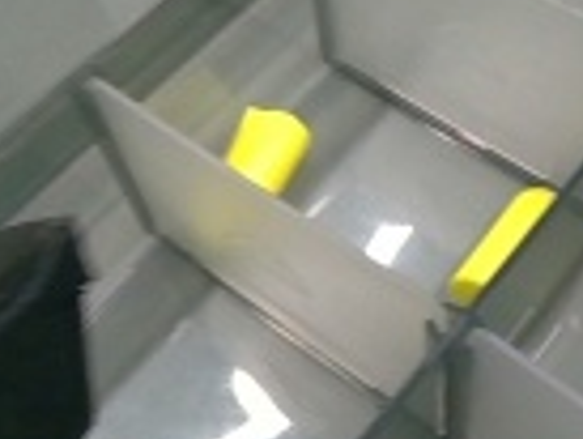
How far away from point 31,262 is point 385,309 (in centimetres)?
5.1

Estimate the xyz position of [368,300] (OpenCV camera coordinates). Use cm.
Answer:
(1.0, 1.0, 11.9)

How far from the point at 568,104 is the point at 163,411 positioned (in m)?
0.080

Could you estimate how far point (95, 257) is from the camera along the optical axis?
0.547ft

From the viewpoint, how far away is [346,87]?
0.181 m

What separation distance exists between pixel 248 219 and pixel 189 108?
5.7 cm

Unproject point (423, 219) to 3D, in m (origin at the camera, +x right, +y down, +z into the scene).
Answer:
(0.024, 0.000, 0.163)

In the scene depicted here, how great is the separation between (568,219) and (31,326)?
0.077 meters

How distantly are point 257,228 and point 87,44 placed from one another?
0.271 ft

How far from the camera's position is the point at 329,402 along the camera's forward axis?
14.6cm

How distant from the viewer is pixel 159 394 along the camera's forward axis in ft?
0.498

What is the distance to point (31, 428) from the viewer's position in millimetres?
75

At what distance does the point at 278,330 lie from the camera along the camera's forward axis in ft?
0.505

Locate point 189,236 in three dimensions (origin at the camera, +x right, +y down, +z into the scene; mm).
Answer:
(-16, 3, 154)

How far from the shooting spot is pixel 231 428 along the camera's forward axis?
14.7 cm

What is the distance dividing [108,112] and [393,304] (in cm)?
5.1

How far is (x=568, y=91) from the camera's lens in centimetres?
14.0

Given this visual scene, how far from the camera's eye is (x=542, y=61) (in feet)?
0.456
